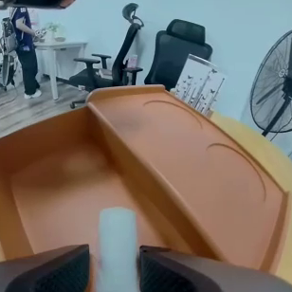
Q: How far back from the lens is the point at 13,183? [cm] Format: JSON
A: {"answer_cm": 12.5}
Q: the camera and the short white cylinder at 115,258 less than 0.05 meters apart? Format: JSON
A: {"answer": false}
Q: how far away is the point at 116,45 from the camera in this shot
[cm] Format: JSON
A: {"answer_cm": 164.5}
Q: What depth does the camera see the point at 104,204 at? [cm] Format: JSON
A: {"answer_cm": 14.1}
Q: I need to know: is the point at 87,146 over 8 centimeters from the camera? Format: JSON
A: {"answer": true}
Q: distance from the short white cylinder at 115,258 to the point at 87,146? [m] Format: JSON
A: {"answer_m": 0.155}
